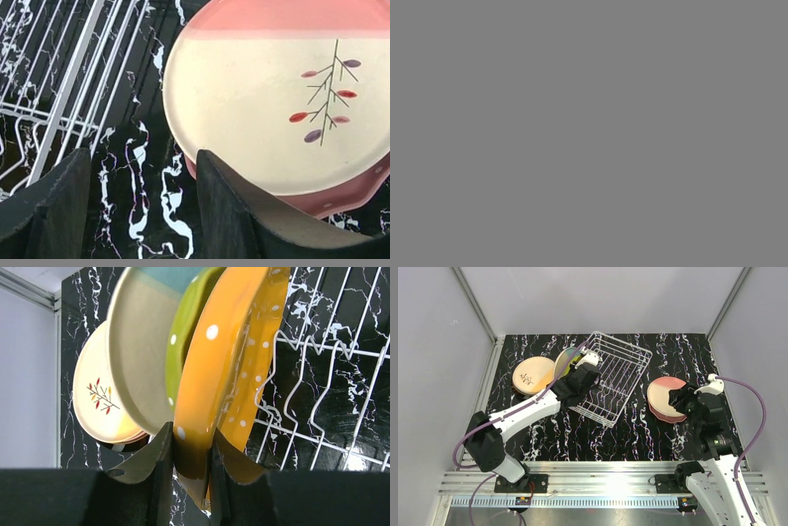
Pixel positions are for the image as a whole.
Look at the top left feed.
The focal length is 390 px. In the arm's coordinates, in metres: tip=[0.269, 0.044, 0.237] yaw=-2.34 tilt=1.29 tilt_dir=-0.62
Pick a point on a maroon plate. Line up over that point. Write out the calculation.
Maroon plate: pixel (366, 185)
Spot straight below the gripper: (259, 216)
Error right in the image ≈ 0.085 m
Error up in the image ≈ 0.016 m
Image right, in the arm's axes = (cos(yaw), sin(yaw)) = (cos(-2.34), sin(-2.34)) = (-0.696, -0.718)
Image up, in the arm's axes = (-sin(yaw), cos(yaw)) = (0.718, -0.696)
Move = error right · image right + error up · image up = 0.085 · (-0.696, -0.718) + 0.016 · (0.718, -0.696) = (-0.048, -0.072) m
Goal = tip + move = (0.269, 0.044) + (-0.048, -0.072) = (0.221, -0.028) m
Distance to move = √((-0.048)² + (-0.072)²) = 0.087 m
Lined up before the move (within 0.02 m)? 0.087 ≥ 0.02, so no
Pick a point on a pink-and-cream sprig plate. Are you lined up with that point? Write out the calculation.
Pink-and-cream sprig plate: pixel (291, 84)
Spot straight below the gripper: (259, 216)
Error right in the image ≈ 0.045 m
Error up in the image ≈ 0.102 m
Image right, in the arm's axes = (cos(yaw), sin(yaw)) = (cos(-2.34), sin(-2.34)) = (-0.696, -0.718)
Image up, in the arm's axes = (-sin(yaw), cos(yaw)) = (0.718, -0.696)
Move = error right · image right + error up · image up = 0.045 · (-0.696, -0.718) + 0.102 · (0.718, -0.696) = (0.042, -0.103) m
Goal = tip + move = (0.269, 0.044) + (0.042, -0.103) = (0.311, -0.059) m
Distance to move = √(0.042² + (-0.103)²) = 0.111 m
Lined up (within 0.02 m)? 0.111 ≥ 0.02, so no
